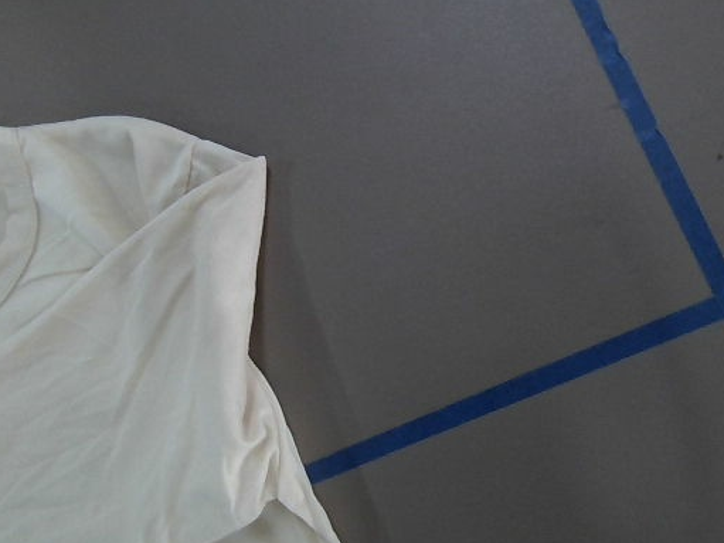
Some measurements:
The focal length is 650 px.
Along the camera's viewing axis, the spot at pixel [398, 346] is 30cm out.
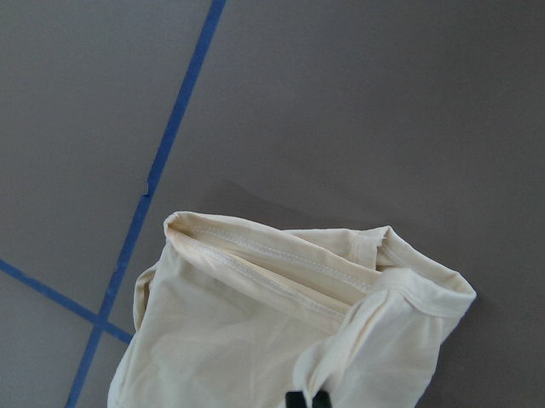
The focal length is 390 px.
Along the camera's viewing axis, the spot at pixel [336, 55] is 28cm out.
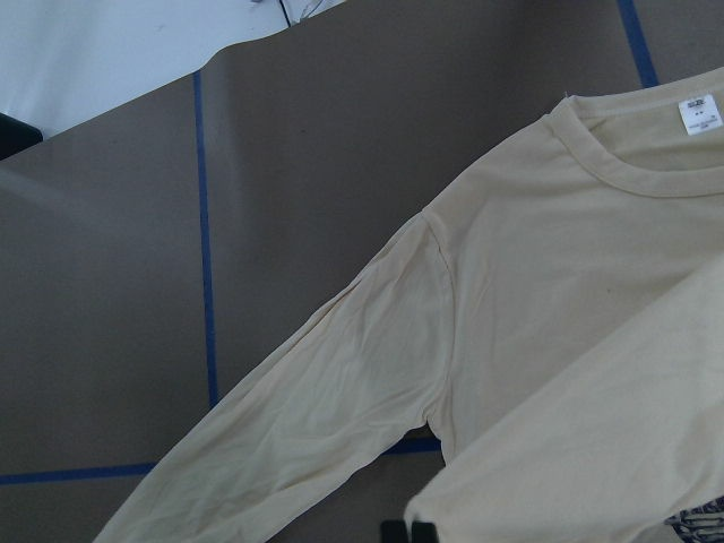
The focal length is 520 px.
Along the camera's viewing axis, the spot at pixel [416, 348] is 40cm out.
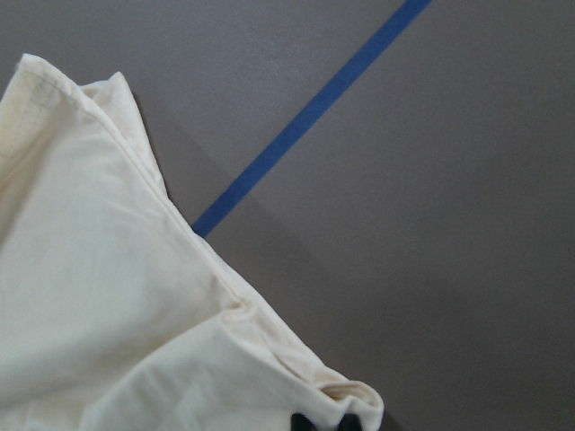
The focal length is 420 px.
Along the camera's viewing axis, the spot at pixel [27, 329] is 21cm out.
